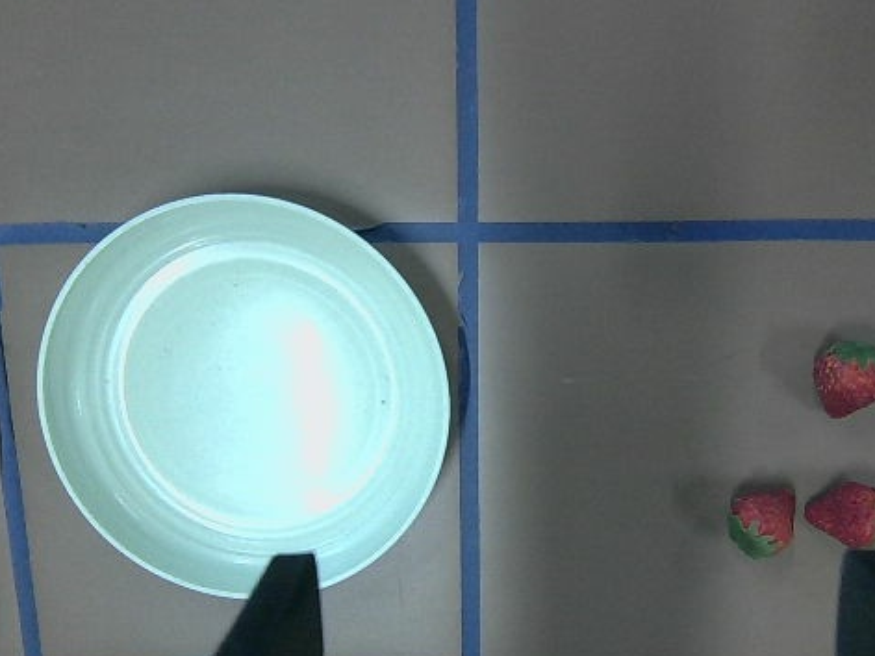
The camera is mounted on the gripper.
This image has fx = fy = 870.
What forward distance along the gripper's pointing direction separates the fingertips from the strawberry near (848,369)? Report lengths in centimetres. Round it. Around 24 cm forward.
how far r the fingers from the plate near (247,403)
Report lengths in centimetres. Round it. I estimate 31 cm.
How far left/right must the TCP travel to sit in line with the strawberry near (848,369)? Report lengths in centimetres. Round it. About 14 cm right, I think.
